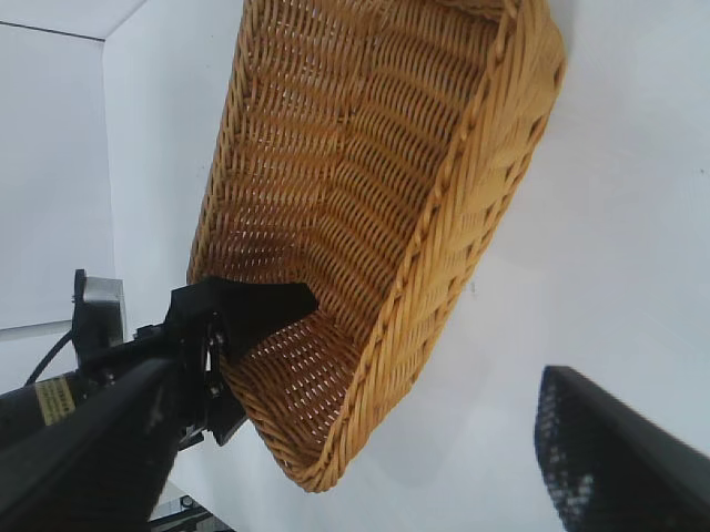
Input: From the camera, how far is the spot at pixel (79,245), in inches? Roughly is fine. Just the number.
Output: 32
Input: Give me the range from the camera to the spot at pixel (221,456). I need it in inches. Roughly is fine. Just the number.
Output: 23
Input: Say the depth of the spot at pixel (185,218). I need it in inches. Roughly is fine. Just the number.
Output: 24
